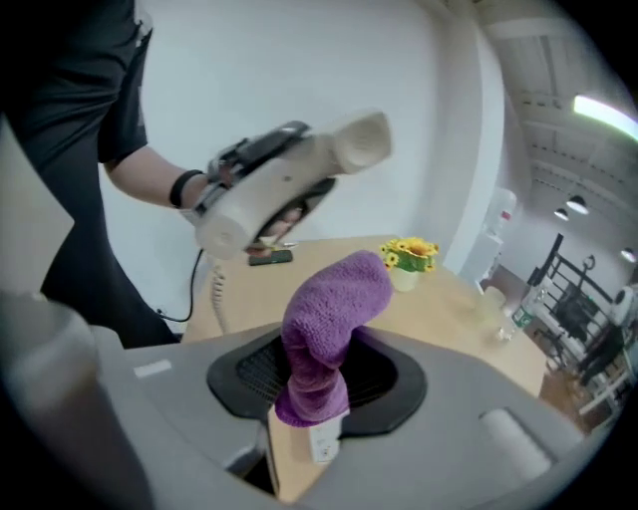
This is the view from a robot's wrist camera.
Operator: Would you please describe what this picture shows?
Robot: A wrist or gripper camera looks over a wooden table with yellow flowers in a small pot and a purple fabric item in front, while a person in dark clothes stands at the left near a pale handheld device.
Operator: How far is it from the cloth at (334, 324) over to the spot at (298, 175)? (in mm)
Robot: 126
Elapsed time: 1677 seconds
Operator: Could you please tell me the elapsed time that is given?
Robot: The elapsed time given is 1677 seconds.
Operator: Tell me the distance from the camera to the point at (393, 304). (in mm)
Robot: 413
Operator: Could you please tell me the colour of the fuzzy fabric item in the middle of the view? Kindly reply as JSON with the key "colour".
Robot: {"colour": "purple"}
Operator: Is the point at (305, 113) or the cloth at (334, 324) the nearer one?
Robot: cloth at (334, 324)
